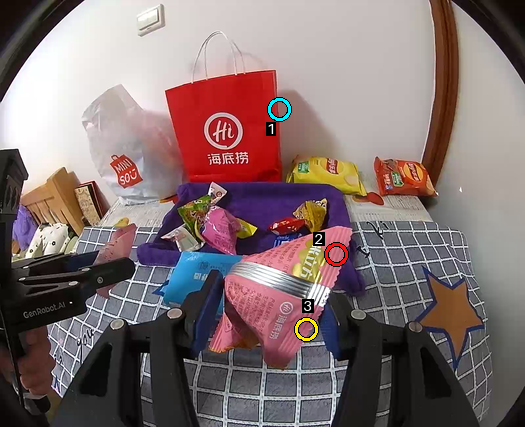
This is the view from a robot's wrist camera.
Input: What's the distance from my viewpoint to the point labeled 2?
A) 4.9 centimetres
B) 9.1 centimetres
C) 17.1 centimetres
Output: B
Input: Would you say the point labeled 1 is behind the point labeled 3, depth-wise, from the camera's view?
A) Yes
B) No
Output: A
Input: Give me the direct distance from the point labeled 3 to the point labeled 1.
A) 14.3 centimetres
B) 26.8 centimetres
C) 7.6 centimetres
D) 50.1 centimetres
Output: D
